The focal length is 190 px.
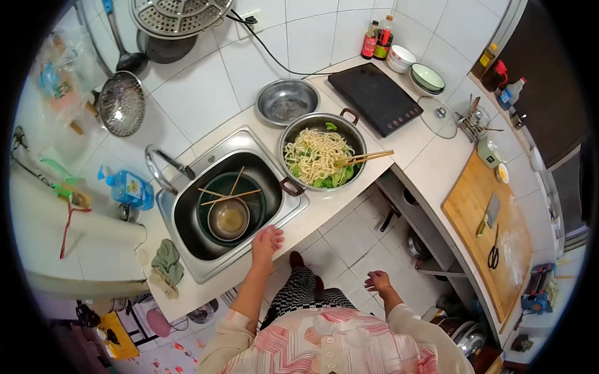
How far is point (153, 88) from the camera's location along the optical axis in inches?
15.60

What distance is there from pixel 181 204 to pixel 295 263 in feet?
2.666

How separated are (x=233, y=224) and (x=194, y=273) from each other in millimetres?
245

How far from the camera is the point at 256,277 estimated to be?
398mm

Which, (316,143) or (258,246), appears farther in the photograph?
(316,143)

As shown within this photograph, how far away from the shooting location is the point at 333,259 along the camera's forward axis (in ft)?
3.988

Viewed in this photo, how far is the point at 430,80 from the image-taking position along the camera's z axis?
2.225 feet

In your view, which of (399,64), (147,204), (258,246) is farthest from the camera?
(399,64)

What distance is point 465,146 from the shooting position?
67.2cm

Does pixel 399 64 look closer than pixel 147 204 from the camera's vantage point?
No

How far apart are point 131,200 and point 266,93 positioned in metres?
0.662

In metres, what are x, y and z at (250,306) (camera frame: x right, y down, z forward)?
(-0.115, 0.285, 0.347)

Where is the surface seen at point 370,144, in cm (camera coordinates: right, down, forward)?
(26.6, -13.5, 70.8)

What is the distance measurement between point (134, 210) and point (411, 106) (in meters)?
1.218

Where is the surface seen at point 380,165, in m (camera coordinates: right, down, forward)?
(0.293, -0.052, 0.680)

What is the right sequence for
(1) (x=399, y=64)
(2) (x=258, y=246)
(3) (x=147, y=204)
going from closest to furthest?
1. (2) (x=258, y=246)
2. (3) (x=147, y=204)
3. (1) (x=399, y=64)

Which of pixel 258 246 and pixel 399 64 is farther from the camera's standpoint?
pixel 399 64

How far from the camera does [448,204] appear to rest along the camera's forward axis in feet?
1.933

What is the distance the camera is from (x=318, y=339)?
209 millimetres

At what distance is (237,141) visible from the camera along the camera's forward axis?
2.234 ft

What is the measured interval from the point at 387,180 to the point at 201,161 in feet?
3.131

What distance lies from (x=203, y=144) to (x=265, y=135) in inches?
10.04

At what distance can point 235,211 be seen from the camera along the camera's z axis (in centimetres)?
69.4
